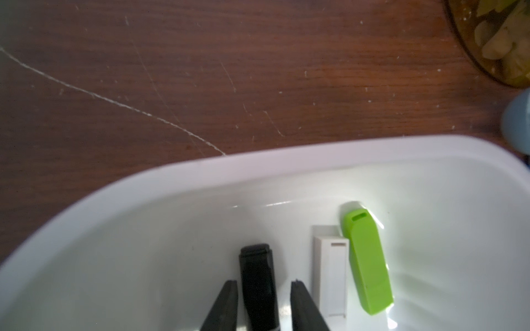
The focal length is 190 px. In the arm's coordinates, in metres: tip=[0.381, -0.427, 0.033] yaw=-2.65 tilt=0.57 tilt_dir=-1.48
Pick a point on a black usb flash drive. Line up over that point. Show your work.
Black usb flash drive: at (258, 275)
Where the gripper would land: (265, 282)
Offset right in the image ≈ -0.004 m
Offset up in the image ≈ 0.005 m
Image right, in the arm's axes = (cos(yaw), sin(yaw)) = (cos(-2.65), sin(-2.65)) = (-0.882, -0.472)
Image up, in the arm's axes = (-sin(yaw), cos(yaw)) = (0.472, -0.882)
Move = offset right · image right + offset up · image up = -0.004 · (-0.882, -0.472) + 0.005 · (0.472, -0.882) = (0.006, -0.003) m
Goal = tip + move = (0.381, -0.427) + (0.006, -0.003) = (0.387, -0.430) m
Distance to move = √(0.006² + (-0.003)²) = 0.007 m
Lined up before the move (within 0.02 m)? 0.007 < 0.02, so yes
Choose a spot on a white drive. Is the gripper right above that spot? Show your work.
White drive: at (331, 275)
Where the gripper would land: (265, 282)
Offset right in the image ≈ 0.037 m
Offset up in the image ≈ 0.001 m
Image right, in the arm's axes = (cos(yaw), sin(yaw)) = (cos(-2.65), sin(-2.65)) = (-0.882, -0.472)
Image up, in the arm's axes = (-sin(yaw), cos(yaw)) = (0.472, -0.882)
Move = offset right · image right + offset up · image up = 0.037 · (-0.882, -0.472) + 0.001 · (0.472, -0.882) = (-0.032, -0.018) m
Goal = tip + move = (0.381, -0.427) + (-0.032, -0.018) = (0.349, -0.445) m
Distance to move = √((-0.032)² + (-0.018)²) = 0.037 m
Lined up (within 0.02 m)? 0.037 ≥ 0.02, so no
